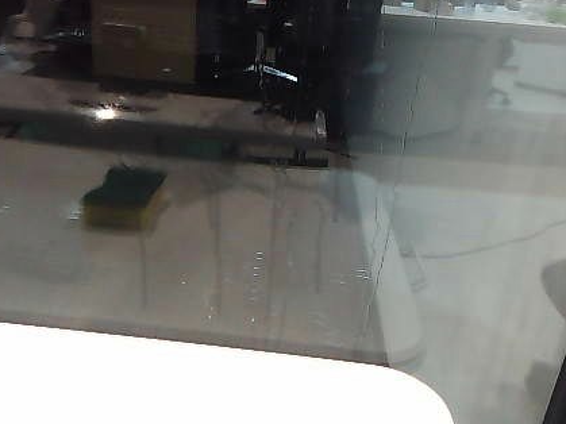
> Give me the depth of the spot at (x=472, y=312).
48.9 centimeters.
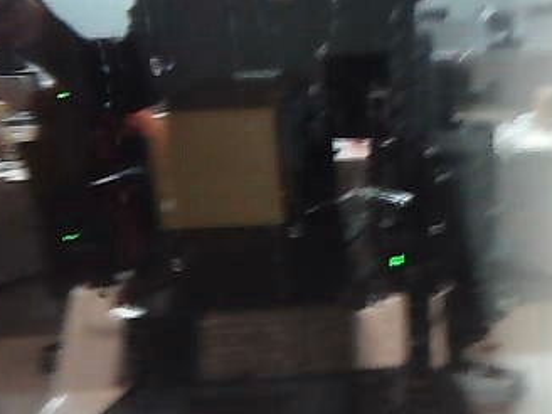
> Give me the depth of the spot at (x=291, y=413).
121.7 centimeters.
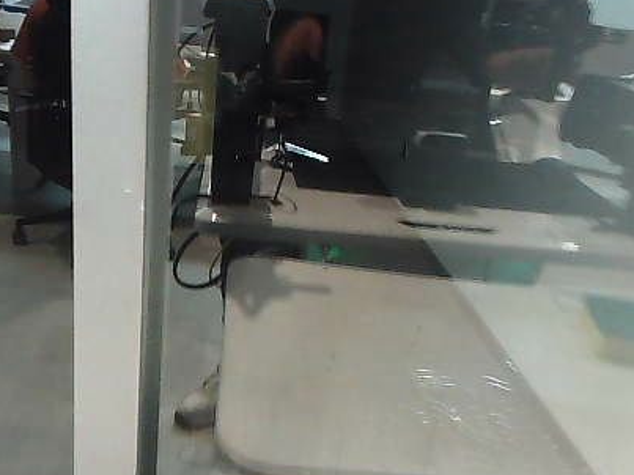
> Give me the depth of the spot at (x=103, y=63).
32.7 centimeters.
